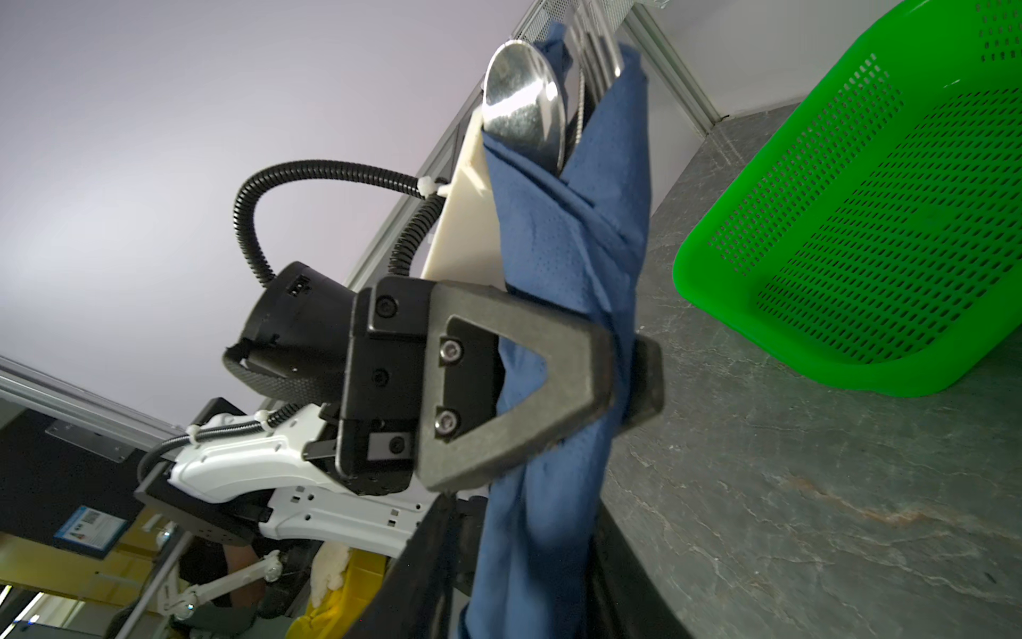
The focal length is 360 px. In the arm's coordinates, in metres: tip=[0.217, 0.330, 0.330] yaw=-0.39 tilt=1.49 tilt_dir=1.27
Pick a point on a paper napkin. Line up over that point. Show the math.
Paper napkin: pixel (575, 232)
Going straight down, the gripper lands at: (513, 512)
Error right in the image: about 0.058 m
Error up in the image: about 0.020 m
Image right, in the arm's axes = (cos(yaw), sin(yaw)) = (cos(-0.39), sin(-0.39)) = (0.925, -0.380)
Image up, in the arm's axes = (-sin(yaw), cos(yaw)) = (0.380, 0.925)
Move = error right * image right + error up * image up = 0.058 * (0.925, -0.380) + 0.020 * (0.380, 0.925) = (0.061, -0.004) m
Target = tip + move = (0.217, 0.330) + (0.061, -0.004) = (0.278, 0.326) m
Length of the move = sqrt(0.061^2 + (-0.004)^2) = 0.061 m
Lined up before the move (within 0.02 m)? 0.061 >= 0.02, so no
